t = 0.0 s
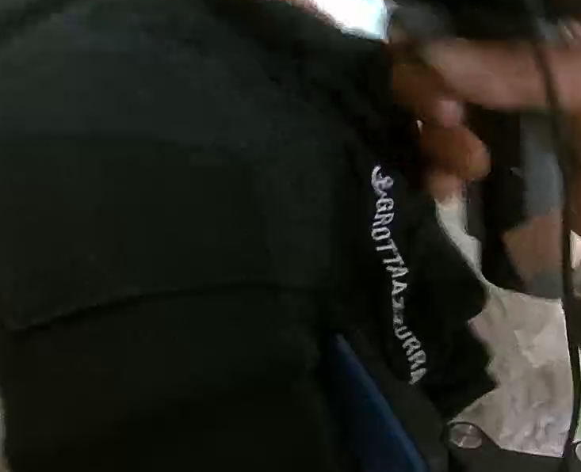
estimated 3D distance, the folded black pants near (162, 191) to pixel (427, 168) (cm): 9.4
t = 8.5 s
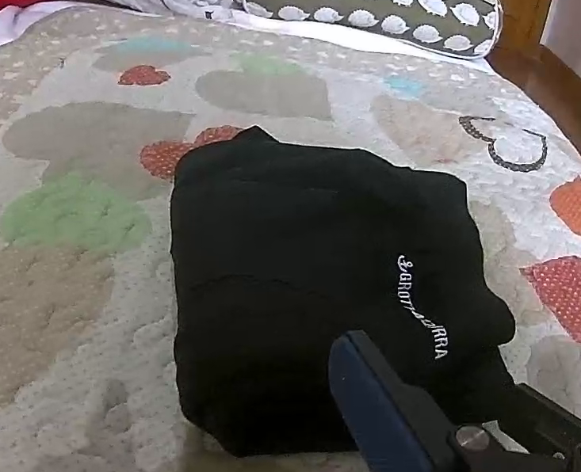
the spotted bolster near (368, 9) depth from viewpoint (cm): 63.5
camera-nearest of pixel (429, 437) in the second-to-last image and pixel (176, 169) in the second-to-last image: pixel (429, 437) in the second-to-last image
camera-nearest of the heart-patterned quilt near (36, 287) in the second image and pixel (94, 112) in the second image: heart-patterned quilt near (36, 287) in the second image
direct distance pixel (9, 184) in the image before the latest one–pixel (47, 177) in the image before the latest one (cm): 1.0
